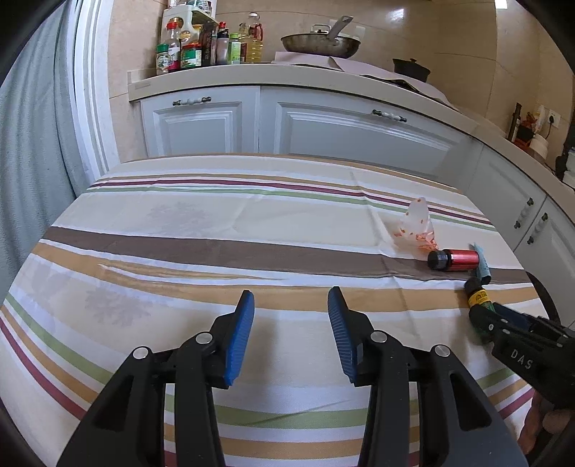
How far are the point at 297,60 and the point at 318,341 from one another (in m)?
0.78

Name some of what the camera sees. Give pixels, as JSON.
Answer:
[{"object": "wok", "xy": [320, 41]}]

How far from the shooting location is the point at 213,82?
1.531ft

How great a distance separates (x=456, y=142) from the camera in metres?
0.60

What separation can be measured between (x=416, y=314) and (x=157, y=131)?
777mm

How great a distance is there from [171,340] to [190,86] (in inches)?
25.35

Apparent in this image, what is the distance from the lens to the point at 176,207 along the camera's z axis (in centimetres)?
23.8

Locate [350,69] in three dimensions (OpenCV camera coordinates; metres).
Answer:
(0.184, -0.532, 0.510)

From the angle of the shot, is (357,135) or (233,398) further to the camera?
(357,135)

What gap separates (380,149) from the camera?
0.65 metres

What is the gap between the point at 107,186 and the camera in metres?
0.28

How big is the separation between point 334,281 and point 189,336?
4.79 inches

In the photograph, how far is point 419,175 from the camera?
0.71m

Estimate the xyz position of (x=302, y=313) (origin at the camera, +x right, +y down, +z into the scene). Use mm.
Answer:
(8, 53, 155)

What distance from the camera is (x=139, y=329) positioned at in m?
0.12

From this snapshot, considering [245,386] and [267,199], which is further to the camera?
[267,199]

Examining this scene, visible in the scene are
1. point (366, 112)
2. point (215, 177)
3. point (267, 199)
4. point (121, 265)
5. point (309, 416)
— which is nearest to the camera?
point (309, 416)

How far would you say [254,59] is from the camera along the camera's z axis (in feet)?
2.15
